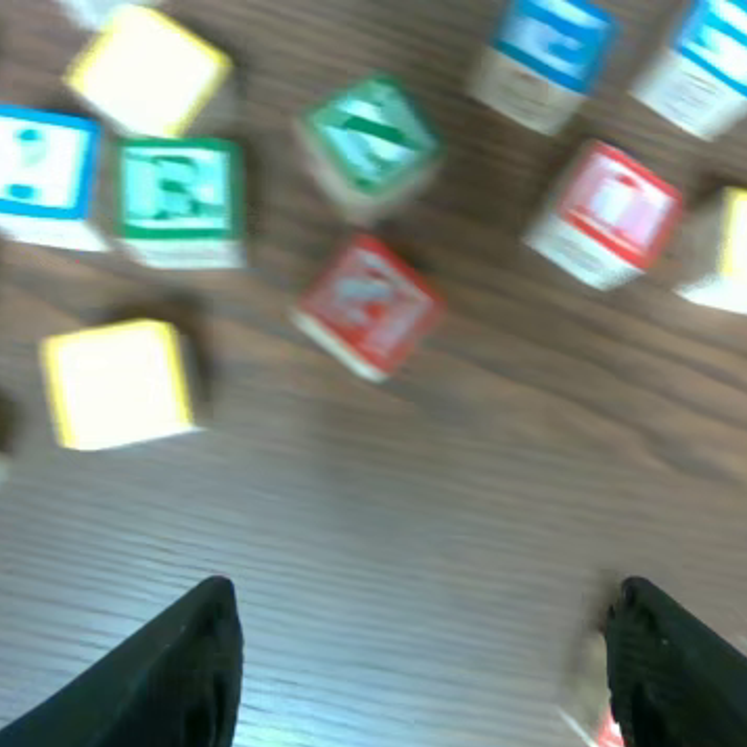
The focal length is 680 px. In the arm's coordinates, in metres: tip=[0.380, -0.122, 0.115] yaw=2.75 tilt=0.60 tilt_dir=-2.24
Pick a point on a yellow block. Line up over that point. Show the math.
Yellow block: pixel (114, 373)
Where the gripper would land: (343, 526)
Gap right in the picture ≈ -0.064 m
Gap up in the picture ≈ 0.043 m
Picture right, in the arm's axes = (cos(yaw), sin(yaw)) = (cos(2.75), sin(2.75)) = (-0.924, 0.382)
Picture up, in the arm's axes = (-sin(yaw), cos(yaw)) = (-0.382, -0.924)
Move = gap right * picture right + gap up * picture up = -0.064 * (-0.924, 0.382) + 0.043 * (-0.382, -0.924) = (0.043, -0.064) m
Target = tip + move = (0.380, -0.122) + (0.043, -0.064) = (0.423, -0.186) m
Length of the move = sqrt(0.043^2 + (-0.064)^2) = 0.077 m
Lined up already (within 0.02 m)? 0.077 >= 0.02, so no
